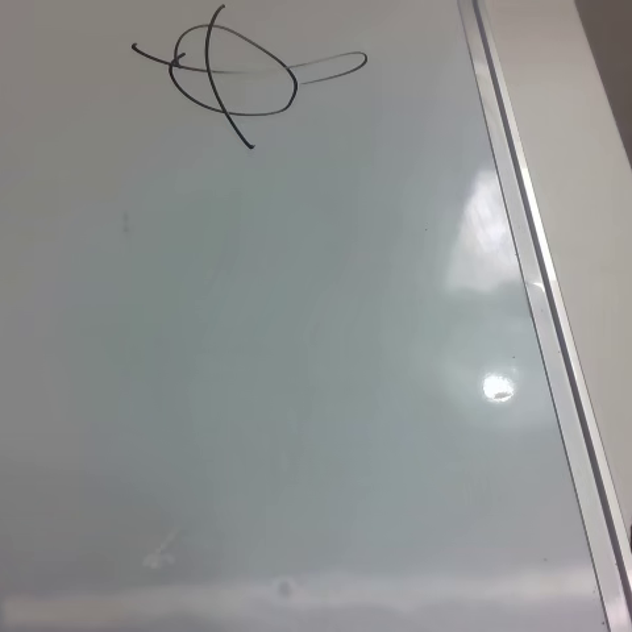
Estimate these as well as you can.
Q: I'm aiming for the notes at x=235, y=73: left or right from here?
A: Left.
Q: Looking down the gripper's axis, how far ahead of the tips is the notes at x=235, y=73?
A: Roughly 42.8 centimetres.
